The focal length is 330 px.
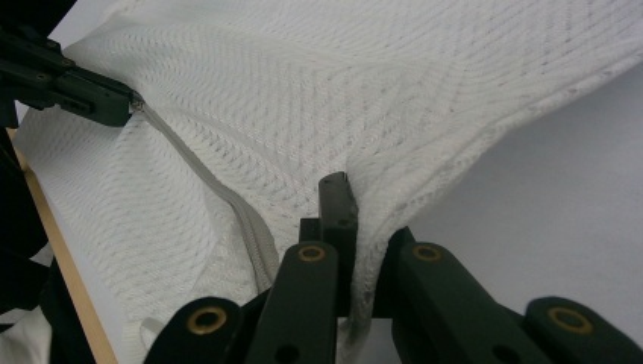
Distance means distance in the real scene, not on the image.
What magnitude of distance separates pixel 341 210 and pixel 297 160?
0.223 ft

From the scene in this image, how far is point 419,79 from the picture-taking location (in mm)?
131

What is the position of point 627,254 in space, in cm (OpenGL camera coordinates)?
(9.6, -2.3, -10.3)

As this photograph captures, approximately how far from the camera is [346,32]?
0.177 meters

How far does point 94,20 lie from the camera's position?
13.40 inches

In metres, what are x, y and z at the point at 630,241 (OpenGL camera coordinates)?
(0.097, -0.019, -0.103)

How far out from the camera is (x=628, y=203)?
10.6 centimetres

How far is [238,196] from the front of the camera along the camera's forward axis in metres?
0.162

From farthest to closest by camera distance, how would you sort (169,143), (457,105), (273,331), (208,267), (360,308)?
(169,143) > (208,267) > (457,105) > (360,308) > (273,331)

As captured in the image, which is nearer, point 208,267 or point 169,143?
point 208,267

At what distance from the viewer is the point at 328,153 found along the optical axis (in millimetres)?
140

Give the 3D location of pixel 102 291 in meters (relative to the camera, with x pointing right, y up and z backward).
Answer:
(-0.128, -0.065, -0.191)

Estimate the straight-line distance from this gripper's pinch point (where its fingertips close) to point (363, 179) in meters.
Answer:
0.016

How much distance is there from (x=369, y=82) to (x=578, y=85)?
74mm

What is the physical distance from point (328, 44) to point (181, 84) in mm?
99

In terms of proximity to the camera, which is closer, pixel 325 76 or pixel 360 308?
pixel 360 308

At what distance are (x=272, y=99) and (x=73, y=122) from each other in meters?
0.178

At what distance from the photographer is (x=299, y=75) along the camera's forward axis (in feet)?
0.555

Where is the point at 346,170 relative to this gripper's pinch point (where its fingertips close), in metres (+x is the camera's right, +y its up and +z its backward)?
(0.000, 0.011, -0.008)

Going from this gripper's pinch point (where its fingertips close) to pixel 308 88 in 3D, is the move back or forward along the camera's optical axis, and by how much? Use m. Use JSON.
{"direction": "forward", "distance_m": 0.051}

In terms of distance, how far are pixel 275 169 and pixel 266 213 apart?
23mm

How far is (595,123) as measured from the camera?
0.388ft

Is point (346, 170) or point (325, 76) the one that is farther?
point (325, 76)

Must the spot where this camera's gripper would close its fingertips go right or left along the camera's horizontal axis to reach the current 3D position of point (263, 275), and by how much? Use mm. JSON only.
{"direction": "left", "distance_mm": 31}

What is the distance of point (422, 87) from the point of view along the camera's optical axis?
127 millimetres

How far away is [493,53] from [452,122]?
4.0cm

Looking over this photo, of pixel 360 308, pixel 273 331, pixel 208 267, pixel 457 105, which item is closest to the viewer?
pixel 273 331
